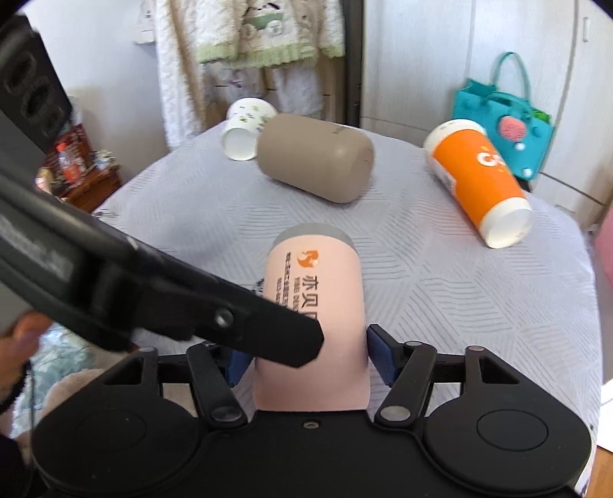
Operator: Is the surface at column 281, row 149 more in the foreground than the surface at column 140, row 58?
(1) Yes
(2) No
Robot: 1
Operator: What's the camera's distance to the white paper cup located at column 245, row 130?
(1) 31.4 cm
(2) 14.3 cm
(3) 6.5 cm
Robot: 1
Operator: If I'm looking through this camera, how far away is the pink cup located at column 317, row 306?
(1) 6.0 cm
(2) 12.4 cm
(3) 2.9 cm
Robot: 2
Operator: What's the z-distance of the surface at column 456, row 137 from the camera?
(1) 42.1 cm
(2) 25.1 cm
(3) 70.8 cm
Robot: 2
